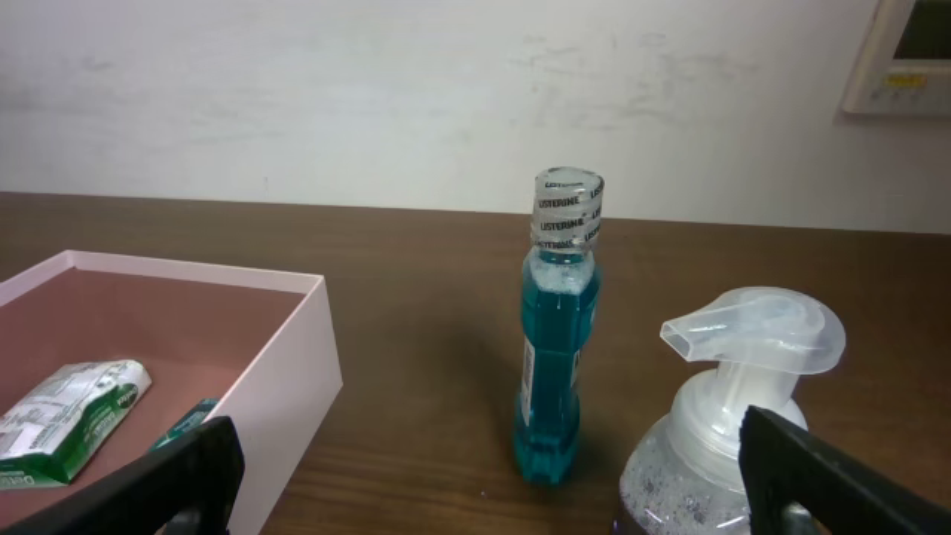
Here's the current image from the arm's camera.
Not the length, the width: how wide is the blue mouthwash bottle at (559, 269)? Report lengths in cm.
Roughly 3.1cm.
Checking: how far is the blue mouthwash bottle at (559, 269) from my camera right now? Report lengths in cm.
About 21.6cm.
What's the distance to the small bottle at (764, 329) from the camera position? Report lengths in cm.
About 13.9cm.
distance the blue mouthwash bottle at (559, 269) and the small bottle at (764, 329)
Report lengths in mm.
The distance is about 92mm.
